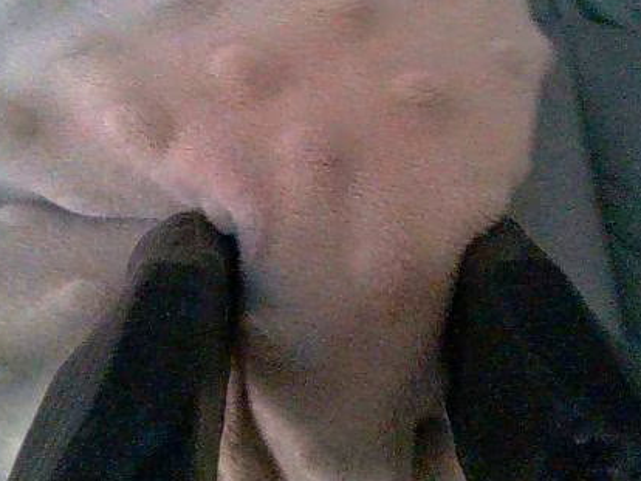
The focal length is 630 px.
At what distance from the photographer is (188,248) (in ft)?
0.242

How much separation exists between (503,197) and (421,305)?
0.75 inches

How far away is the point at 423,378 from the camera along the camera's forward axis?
86 millimetres

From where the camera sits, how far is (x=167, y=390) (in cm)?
6.2

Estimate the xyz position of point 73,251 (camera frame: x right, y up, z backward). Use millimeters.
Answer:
(-40, -2, -99)

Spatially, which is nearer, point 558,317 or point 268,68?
point 558,317

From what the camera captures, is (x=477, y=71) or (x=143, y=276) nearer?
(x=143, y=276)

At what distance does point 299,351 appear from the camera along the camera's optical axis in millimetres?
83

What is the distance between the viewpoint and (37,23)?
10.7 cm

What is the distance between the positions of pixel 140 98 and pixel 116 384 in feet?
0.152

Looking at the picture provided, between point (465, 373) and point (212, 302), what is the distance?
0.109ft

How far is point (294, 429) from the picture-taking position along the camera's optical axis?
8.6 cm

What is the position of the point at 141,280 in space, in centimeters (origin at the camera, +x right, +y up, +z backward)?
(-2.0, -0.5, -7.0)

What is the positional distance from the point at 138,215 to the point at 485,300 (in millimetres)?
52

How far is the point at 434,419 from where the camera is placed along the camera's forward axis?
3.56 inches

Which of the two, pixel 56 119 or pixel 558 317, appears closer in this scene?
pixel 558 317

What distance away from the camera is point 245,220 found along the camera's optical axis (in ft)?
0.263

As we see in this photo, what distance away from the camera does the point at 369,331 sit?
0.081 m

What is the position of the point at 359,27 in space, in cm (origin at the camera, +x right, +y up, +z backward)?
(0.6, 3.3, -9.4)

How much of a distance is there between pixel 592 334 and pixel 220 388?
44 mm
